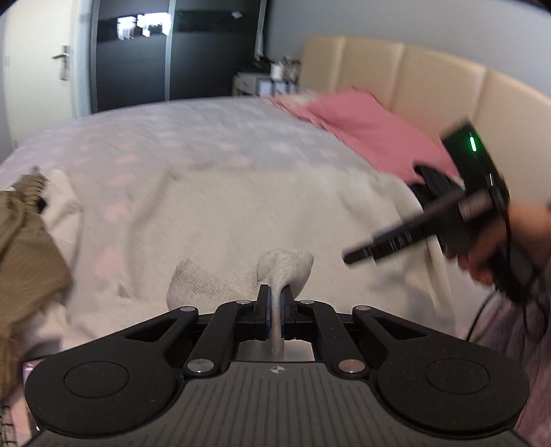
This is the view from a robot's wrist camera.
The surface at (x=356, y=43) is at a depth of 119.2 cm.
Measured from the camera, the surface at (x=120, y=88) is 179.3 cm away.
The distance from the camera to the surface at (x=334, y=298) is 34.9 cm.
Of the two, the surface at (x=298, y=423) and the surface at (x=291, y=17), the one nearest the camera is the surface at (x=298, y=423).
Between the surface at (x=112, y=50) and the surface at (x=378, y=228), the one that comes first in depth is the surface at (x=378, y=228).
